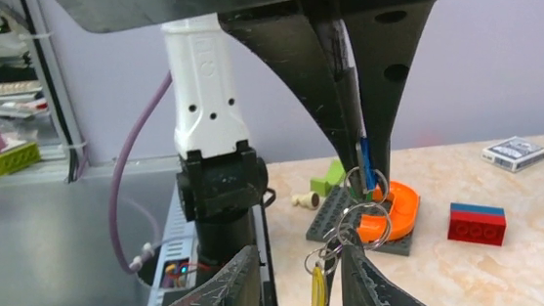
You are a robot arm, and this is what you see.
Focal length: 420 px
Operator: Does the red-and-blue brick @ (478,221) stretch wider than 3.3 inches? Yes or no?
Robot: No.
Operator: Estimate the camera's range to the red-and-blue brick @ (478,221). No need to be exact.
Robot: About 20 inches.
